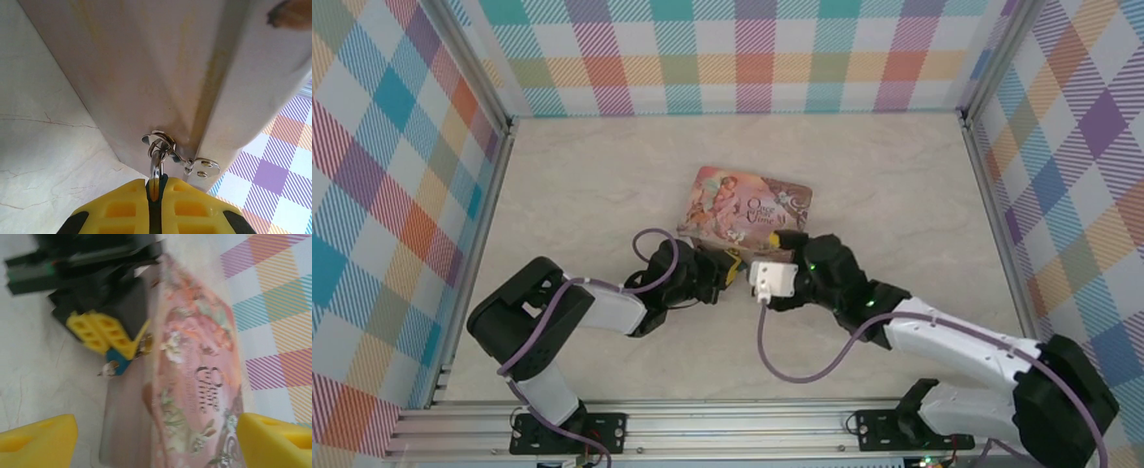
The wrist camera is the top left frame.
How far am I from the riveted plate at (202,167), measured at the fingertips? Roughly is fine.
0.03 m.
